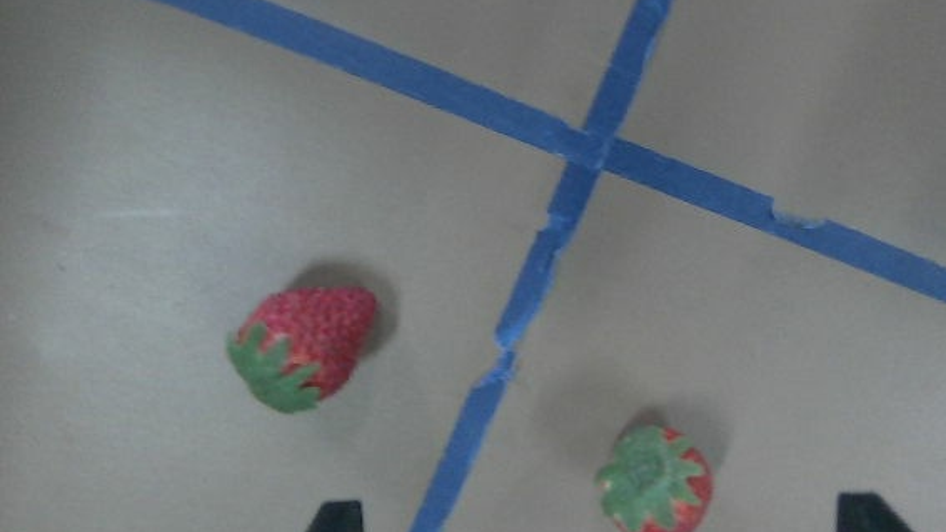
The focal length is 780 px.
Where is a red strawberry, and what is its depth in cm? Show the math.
Location: (294, 351)
Opposite edges: (253, 393), (358, 288)
Apparent size = sqrt((358 - 253)**2 + (393 - 288)**2) = 148 px
Real size ~ 3.8 cm
Distance from the camera = focal length * real size / apparent size = 780 * 3.8 / 148 = 20.0 cm
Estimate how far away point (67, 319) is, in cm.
21.5
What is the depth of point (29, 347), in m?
0.217
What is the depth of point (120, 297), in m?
0.214
